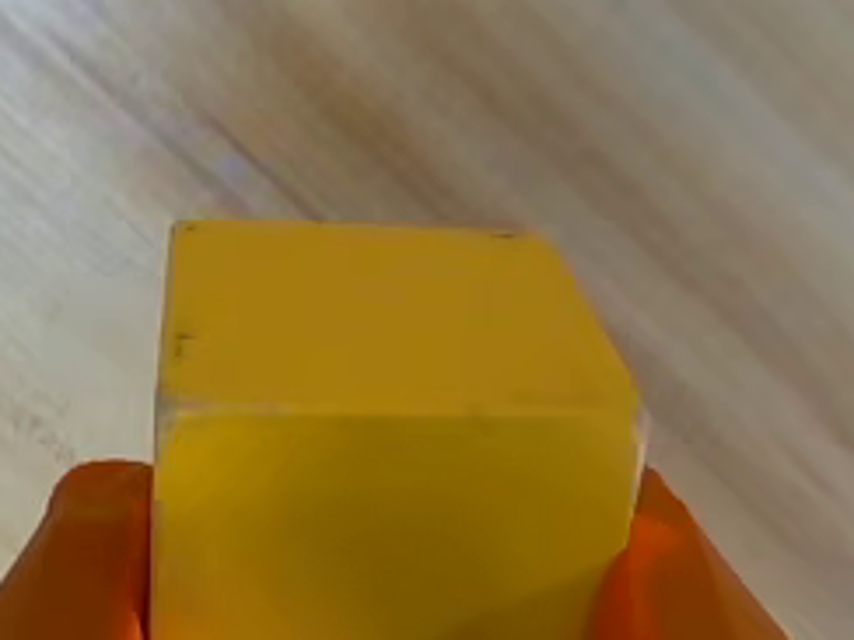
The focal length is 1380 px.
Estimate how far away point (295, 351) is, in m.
0.121
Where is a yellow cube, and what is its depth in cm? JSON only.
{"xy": [400, 414], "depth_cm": 11.3}
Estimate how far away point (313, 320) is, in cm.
12.6
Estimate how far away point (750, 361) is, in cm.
22.3
